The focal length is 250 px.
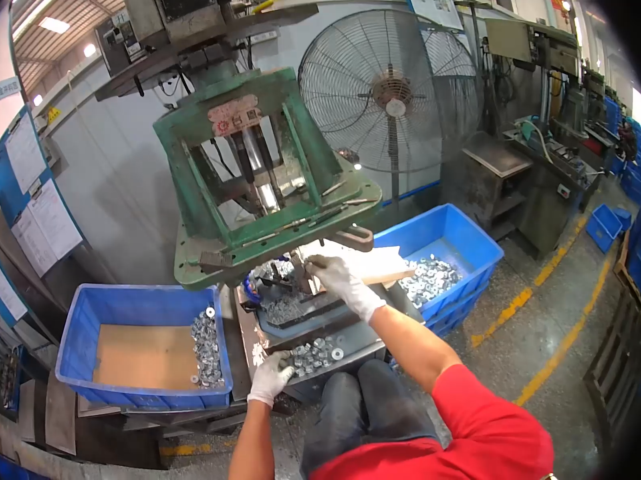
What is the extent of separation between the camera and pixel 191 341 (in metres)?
0.74

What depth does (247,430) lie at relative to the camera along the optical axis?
35.7 centimetres

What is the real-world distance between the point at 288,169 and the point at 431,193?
52.41 inches

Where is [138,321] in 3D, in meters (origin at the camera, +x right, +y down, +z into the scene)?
(-0.633, 0.290, 0.653)

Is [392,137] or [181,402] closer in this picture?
[181,402]

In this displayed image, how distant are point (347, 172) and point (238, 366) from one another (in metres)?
0.53

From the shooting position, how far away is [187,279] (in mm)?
339

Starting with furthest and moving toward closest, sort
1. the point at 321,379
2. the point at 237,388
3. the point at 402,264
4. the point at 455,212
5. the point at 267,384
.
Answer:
the point at 455,212 > the point at 321,379 > the point at 402,264 > the point at 237,388 > the point at 267,384

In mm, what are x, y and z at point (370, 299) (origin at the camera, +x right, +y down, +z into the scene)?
(95, 111, 447)

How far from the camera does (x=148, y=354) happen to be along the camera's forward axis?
0.61 m

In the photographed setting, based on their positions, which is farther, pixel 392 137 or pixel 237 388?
pixel 392 137

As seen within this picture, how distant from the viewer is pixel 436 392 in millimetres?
304

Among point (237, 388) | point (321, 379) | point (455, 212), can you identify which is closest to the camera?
point (237, 388)

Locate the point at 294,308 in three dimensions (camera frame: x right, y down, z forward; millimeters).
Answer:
(-61, 165, 573)

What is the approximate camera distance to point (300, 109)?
33.2 centimetres

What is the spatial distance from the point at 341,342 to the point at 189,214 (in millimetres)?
459

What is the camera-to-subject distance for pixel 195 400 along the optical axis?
0.48 m

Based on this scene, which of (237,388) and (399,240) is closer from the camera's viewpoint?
(237,388)

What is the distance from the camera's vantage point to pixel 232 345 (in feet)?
1.94

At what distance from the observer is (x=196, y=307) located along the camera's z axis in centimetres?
72.6

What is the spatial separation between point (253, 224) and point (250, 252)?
4.9 centimetres

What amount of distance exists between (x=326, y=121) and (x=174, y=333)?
3.436ft

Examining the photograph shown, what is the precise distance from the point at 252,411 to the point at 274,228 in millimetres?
369
